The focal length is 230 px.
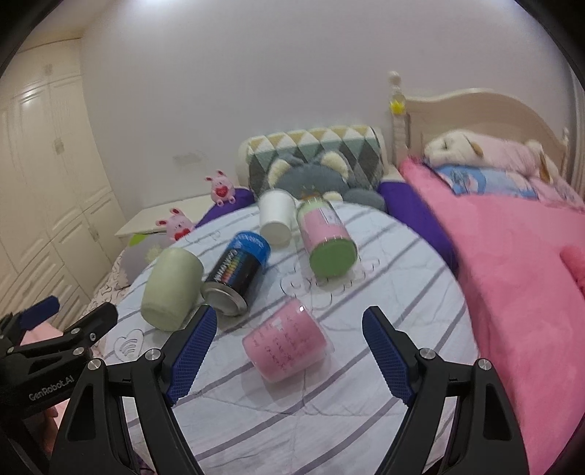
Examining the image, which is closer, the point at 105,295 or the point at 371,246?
the point at 371,246

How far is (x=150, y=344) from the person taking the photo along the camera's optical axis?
24.8cm

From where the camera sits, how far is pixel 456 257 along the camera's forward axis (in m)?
0.513

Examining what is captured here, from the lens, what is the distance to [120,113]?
3.504ft

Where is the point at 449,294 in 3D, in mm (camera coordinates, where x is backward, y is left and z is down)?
(-232, -206, 57)

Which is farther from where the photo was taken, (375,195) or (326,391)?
(375,195)

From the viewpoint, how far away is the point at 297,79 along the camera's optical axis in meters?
0.909

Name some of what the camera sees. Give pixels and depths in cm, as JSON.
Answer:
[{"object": "striped quilt", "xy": [329, 402], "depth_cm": 16.9}]

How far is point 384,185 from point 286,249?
0.703m

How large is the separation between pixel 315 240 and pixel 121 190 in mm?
1990

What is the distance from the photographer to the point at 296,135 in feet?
3.427

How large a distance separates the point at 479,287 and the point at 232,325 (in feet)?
1.823

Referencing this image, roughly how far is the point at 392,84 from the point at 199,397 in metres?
1.320

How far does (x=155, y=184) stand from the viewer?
1440mm

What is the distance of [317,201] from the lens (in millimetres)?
362

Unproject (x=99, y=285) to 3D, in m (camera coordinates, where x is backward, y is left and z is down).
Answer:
(-1.387, 1.594, 0.294)

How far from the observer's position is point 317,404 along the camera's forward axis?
0.169 m

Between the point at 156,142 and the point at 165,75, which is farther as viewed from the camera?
the point at 156,142
